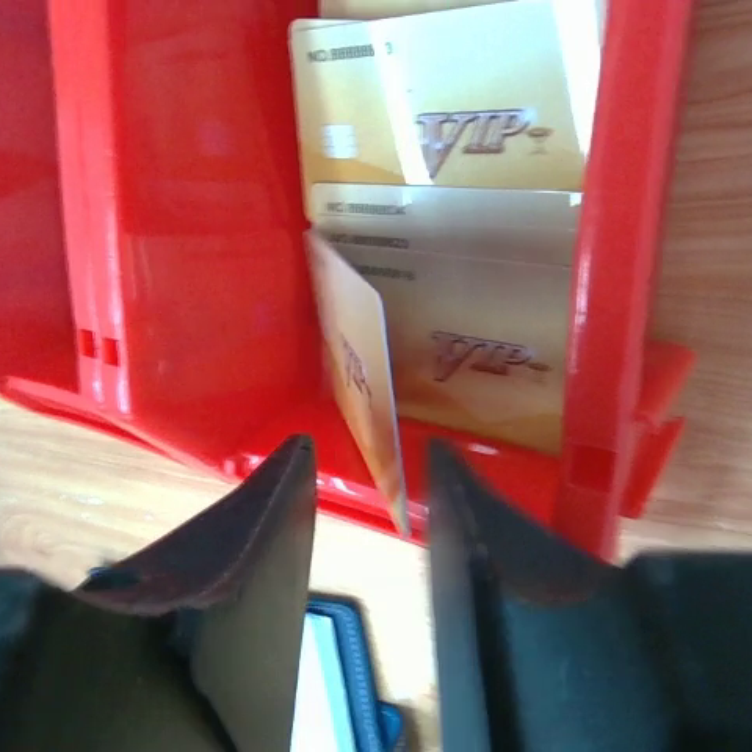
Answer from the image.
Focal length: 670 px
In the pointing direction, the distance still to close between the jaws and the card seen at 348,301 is 3.5 cm.
